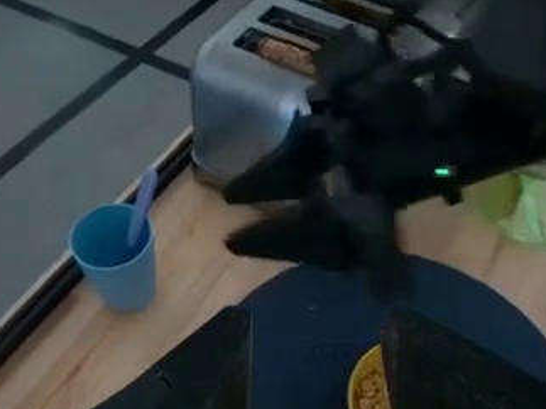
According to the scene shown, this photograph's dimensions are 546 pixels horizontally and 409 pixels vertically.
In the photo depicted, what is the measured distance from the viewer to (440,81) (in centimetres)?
29.3

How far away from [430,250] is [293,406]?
0.830 ft

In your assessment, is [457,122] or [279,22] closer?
[457,122]

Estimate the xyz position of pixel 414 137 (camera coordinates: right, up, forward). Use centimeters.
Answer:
(7.9, 3.7, 30.7)

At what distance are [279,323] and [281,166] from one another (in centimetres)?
25.2

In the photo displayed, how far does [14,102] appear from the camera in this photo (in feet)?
6.881

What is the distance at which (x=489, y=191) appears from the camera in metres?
0.709

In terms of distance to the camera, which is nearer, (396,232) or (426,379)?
(426,379)

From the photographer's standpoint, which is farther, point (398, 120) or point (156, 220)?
point (156, 220)

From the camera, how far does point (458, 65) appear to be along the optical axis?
0.908ft

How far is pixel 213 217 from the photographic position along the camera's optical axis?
669mm

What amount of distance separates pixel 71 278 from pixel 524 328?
0.495m

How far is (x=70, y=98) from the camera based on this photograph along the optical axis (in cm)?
212.3

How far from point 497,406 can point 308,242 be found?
0.259m

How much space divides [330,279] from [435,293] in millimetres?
117

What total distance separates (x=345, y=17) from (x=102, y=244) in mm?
362

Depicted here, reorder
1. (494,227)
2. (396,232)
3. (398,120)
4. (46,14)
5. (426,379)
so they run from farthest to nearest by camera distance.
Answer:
(46,14)
(494,227)
(398,120)
(396,232)
(426,379)

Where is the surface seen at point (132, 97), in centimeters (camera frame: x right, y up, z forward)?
(-54.1, 41.2, 214.2)

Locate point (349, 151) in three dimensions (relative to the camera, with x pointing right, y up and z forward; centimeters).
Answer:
(4.4, 3.1, 32.1)

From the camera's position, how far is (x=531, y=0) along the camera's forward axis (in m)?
0.255

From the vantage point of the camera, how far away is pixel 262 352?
0.554 metres

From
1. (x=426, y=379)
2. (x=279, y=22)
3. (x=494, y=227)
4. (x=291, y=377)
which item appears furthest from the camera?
(x=494, y=227)

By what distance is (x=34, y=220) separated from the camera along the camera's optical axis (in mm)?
1713
